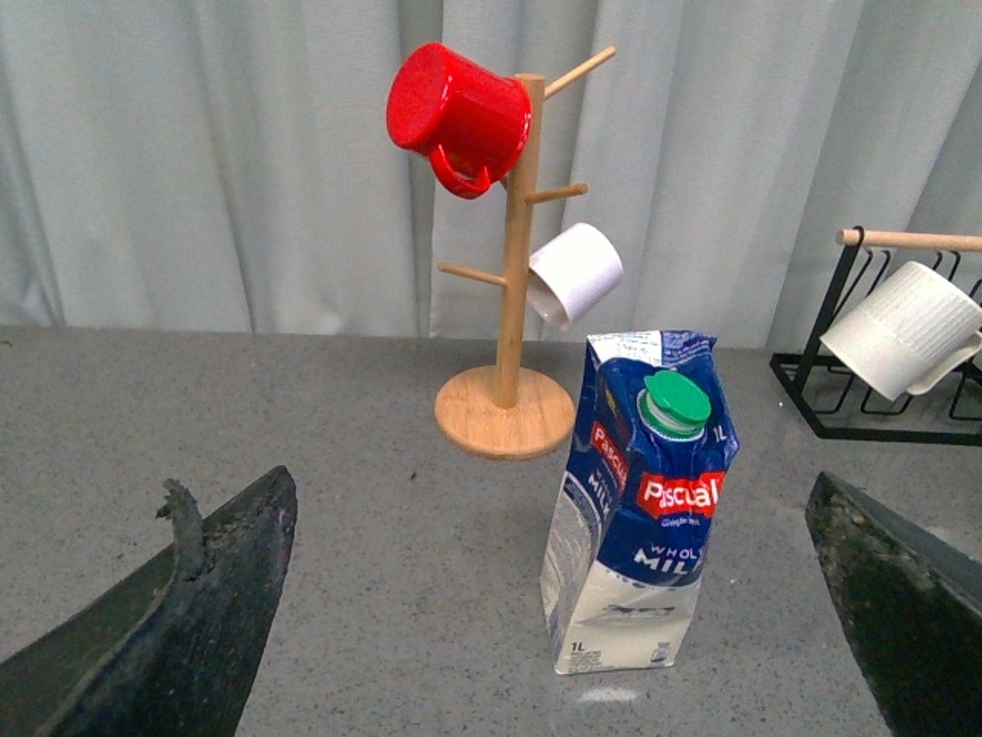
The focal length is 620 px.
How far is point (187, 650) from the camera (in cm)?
6.9
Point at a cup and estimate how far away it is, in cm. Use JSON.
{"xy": [912, 330], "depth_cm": 50.1}
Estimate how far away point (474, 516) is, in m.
0.469
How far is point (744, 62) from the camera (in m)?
0.538
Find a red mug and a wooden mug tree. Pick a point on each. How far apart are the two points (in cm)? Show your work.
Red mug: pixel (458, 114), depth ≈ 37.1 cm
Wooden mug tree: pixel (502, 410), depth ≈ 56.2 cm
Offset in the image plane ≈ 19.2 cm
Depth offset = 56.2 - 37.1 = 19.1 cm
Straight-line distance = √(offset in the image plane² + depth offset²) = √(19.2² + 19.1²) = 27.1 cm
